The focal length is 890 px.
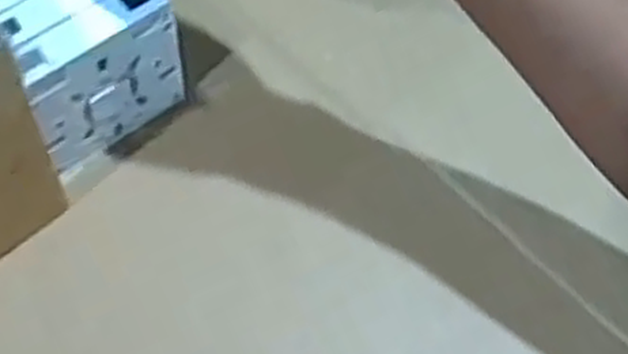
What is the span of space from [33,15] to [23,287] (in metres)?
0.14

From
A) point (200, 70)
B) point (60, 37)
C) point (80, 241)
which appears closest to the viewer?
point (60, 37)

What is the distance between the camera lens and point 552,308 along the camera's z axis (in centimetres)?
47.2

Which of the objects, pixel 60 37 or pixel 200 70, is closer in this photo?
pixel 60 37

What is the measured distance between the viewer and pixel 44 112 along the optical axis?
1.435 feet

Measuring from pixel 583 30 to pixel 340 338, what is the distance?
20.9 cm

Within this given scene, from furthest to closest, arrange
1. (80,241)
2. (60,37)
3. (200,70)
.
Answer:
(200,70)
(80,241)
(60,37)

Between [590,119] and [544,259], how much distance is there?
0.12 meters

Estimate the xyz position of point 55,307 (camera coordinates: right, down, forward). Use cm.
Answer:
(-13.3, 6.7, 45.9)

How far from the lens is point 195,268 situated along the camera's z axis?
1.562 feet

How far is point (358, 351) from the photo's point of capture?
469 mm

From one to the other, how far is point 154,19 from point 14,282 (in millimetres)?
152

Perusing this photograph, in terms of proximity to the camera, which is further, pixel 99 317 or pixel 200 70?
pixel 200 70

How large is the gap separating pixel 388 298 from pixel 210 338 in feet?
0.32

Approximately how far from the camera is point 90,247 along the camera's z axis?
0.47 meters

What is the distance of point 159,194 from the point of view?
480mm

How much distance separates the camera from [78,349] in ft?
1.50

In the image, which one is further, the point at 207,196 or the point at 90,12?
the point at 207,196

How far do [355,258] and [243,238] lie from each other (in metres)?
0.06

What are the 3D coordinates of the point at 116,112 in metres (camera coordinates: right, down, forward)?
(-0.106, -0.035, 0.478)

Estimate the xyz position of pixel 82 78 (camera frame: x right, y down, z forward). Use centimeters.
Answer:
(-11.3, -4.8, 43.3)

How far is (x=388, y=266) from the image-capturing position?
472 millimetres

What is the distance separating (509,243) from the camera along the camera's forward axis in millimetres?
483
